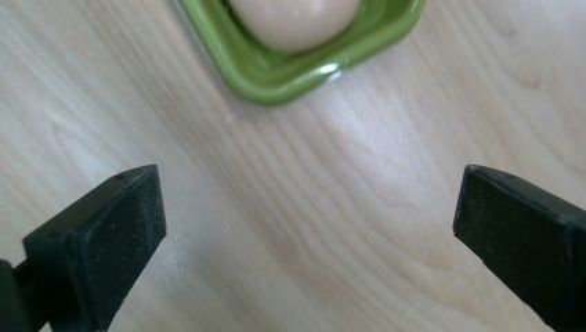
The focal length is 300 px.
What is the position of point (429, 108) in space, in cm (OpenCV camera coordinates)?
(7.5, -3.1, 16.3)

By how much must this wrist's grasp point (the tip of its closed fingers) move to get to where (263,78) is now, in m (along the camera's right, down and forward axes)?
(-0.020, -0.041, 0.006)

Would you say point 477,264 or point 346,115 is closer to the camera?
point 346,115

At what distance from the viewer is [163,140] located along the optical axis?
15.6 centimetres

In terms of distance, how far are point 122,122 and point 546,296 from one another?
0.566 ft

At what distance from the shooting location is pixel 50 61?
14.4 centimetres

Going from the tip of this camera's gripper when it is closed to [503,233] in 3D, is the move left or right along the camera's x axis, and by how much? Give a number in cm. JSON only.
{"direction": "right", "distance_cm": 4.0}

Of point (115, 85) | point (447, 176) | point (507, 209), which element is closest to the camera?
point (507, 209)

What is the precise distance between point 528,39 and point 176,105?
18.9 centimetres

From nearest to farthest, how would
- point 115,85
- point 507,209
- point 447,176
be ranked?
point 507,209 → point 115,85 → point 447,176

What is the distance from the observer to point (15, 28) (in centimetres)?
14.1

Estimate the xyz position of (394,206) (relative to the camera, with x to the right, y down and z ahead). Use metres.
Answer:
(0.059, 0.024, 0.174)

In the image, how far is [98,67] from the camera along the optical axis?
0.146 m

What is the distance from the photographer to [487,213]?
0.074 metres

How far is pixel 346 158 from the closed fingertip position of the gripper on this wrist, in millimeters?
57

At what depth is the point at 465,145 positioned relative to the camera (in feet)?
0.547

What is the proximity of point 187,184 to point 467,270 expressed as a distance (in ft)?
0.579

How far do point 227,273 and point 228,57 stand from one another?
0.121m

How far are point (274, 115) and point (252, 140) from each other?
1.8 centimetres

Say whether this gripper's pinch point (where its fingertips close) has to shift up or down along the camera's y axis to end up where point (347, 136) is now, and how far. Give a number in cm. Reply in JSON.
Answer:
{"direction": "up", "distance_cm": 2.2}

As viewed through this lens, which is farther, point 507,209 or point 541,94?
point 541,94

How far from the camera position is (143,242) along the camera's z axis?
7.5 centimetres

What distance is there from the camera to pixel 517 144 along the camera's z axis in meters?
0.168

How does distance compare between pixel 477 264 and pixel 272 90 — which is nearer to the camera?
pixel 272 90

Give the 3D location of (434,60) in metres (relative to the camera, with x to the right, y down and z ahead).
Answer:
(0.076, -0.056, 0.159)

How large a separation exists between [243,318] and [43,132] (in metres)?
0.149

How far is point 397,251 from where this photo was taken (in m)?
0.180
